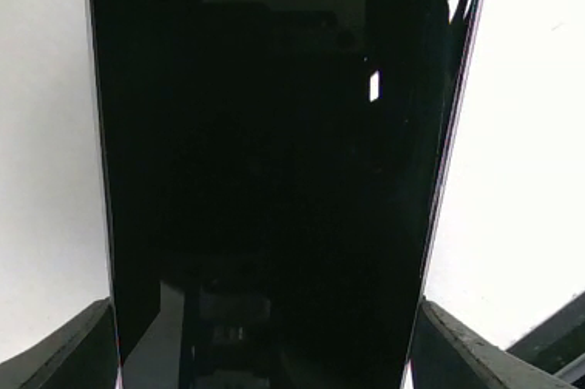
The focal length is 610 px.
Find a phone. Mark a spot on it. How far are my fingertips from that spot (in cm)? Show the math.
Where the fingertips would meet: pixel (268, 314), depth ≈ 14.9 cm
Phone: pixel (283, 10), depth ≈ 10.1 cm
Ahead = object depth − fingertip depth = 10.1 − 14.9 = -4.8 cm
Right of the fingertips ≈ 0.3 cm
Down from the fingertips ≈ -5.6 cm
Straight-line distance = √(ahead² + right² + down²) = √((-4.8)² + 0.3² + (-5.6)²) = 7.4 cm
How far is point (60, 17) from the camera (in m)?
0.177
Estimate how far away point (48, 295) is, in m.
0.221
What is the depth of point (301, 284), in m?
0.130
